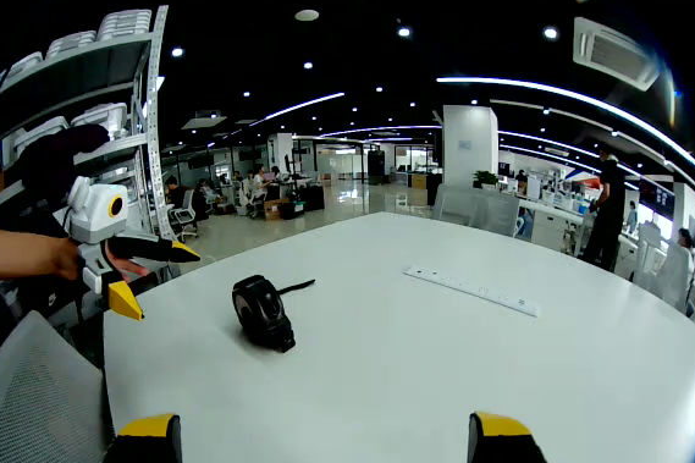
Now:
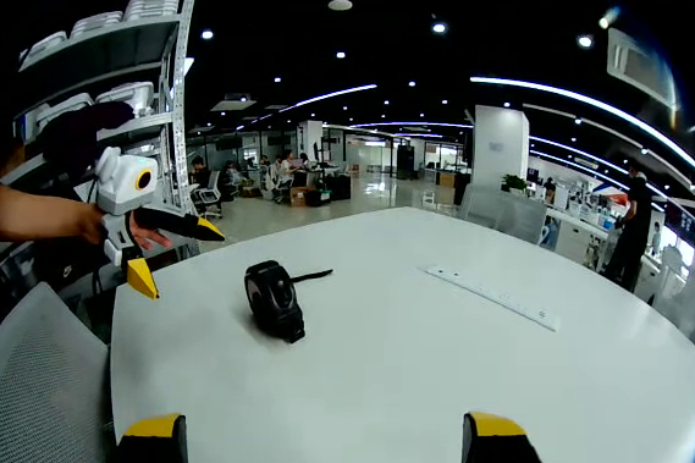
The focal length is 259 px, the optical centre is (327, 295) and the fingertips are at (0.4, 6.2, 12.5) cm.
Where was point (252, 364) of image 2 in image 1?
[244, 376]
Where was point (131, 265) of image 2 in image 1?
[113, 289]
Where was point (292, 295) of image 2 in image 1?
[280, 306]
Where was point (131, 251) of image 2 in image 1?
[110, 275]
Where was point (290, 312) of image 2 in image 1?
[279, 323]
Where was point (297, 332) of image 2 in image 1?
[287, 341]
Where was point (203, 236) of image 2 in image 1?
[179, 258]
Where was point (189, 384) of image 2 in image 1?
[184, 400]
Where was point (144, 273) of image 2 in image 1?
[128, 295]
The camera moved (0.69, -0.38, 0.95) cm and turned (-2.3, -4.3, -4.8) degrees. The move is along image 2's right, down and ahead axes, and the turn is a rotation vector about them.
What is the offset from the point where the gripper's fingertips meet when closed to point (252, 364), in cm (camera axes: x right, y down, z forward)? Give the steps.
In image 1: (244, 376)
Lens distortion: too large to triangulate
Estimated depth: about 28.9 cm
Right of the camera: about -8.9 cm
Down from the camera: about 8.1 cm
From the fingertips = (right, down, depth) - fingertips = (-8.9, 8.1, 28.9) - (0.4, 6.2, 12.5) = (-9.3, 1.9, 16.4) cm
Between the fingers? no
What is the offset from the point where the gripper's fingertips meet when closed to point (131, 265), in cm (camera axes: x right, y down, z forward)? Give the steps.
In image 1: (113, 289)
Lens distortion: too large to triangulate
Estimated depth: about 21.3 cm
Right of the camera: about -20.6 cm
Down from the camera: about -3.2 cm
From the fingertips = (right, down, depth) - fingertips = (-20.6, -3.2, 21.3) - (0.4, 6.2, 12.5) = (-21.0, -9.4, 8.8) cm
Between the fingers? no
